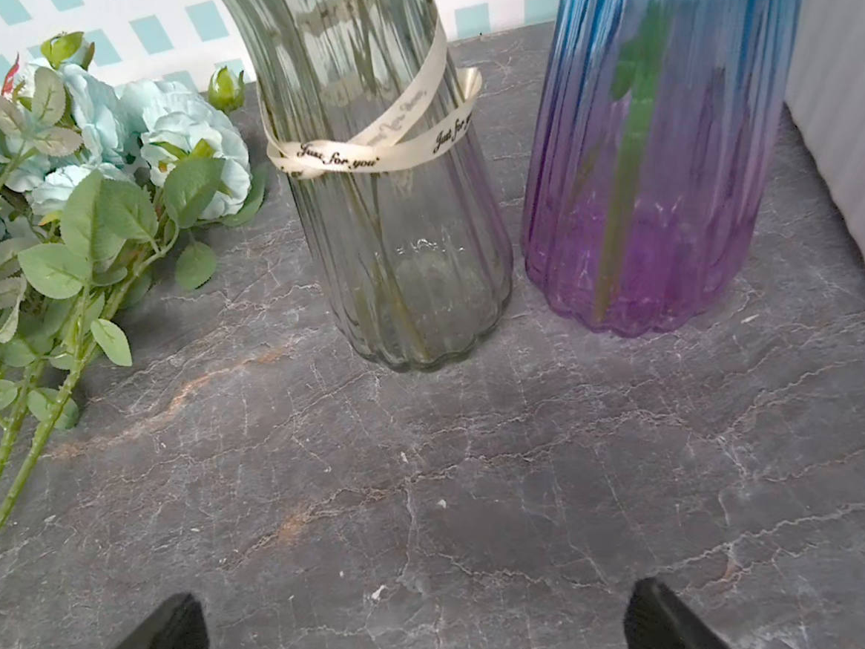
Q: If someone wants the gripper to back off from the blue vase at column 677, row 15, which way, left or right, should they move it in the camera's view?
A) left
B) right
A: A
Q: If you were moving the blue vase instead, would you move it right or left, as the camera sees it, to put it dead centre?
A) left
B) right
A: A
